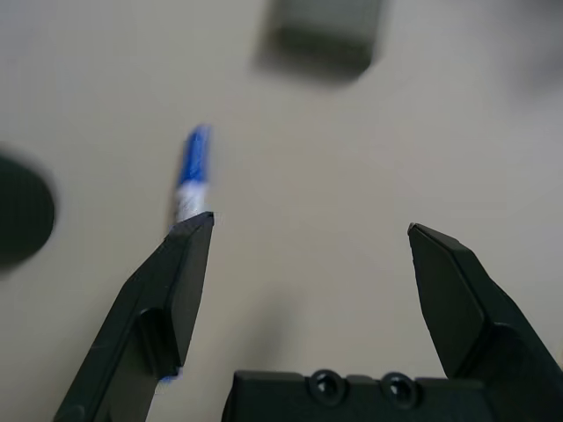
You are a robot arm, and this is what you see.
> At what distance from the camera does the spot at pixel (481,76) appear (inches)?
8.8 in from the camera.
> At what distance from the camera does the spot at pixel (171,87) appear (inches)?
8.2 in from the camera.
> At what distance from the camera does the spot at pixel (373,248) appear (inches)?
8.0 in from the camera.
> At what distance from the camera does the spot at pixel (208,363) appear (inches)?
7.4 in from the camera.
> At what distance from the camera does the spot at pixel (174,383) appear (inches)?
7.3 in from the camera.
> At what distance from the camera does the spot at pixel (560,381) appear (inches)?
2.5 in from the camera.
